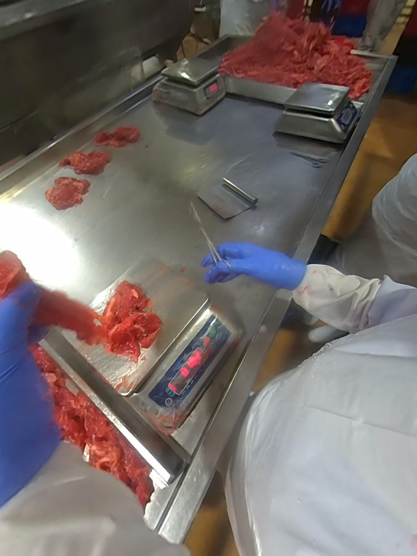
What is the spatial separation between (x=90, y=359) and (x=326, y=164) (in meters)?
0.93

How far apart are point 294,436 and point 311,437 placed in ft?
0.06

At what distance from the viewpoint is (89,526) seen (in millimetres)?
160

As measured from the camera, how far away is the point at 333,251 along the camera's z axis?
1139 millimetres

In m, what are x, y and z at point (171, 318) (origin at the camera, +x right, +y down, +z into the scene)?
(-0.068, 0.074, 0.439)

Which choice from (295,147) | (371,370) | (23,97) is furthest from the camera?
(23,97)

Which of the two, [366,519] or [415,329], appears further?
[415,329]

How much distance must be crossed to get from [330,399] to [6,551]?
23.6 cm

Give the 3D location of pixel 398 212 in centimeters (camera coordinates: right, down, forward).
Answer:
(53.1, -18.2, 66.4)

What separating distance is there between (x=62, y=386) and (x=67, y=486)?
0.40 m

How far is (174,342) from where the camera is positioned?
42.7 centimetres

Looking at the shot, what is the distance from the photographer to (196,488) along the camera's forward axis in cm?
37.7

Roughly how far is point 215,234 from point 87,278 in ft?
1.25

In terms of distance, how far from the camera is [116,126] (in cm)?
95.6

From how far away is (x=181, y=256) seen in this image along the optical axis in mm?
663

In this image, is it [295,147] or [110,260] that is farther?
[295,147]

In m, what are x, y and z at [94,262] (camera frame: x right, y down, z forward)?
(-0.320, -0.044, 0.667)

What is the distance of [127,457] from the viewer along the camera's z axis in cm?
41.6

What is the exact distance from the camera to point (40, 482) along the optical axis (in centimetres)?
15.2

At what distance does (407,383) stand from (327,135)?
1018 millimetres

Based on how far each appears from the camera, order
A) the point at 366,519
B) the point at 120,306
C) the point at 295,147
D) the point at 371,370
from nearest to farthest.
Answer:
the point at 366,519 < the point at 371,370 < the point at 120,306 < the point at 295,147

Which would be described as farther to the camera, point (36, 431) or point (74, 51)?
point (74, 51)

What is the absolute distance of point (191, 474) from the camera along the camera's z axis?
384 mm
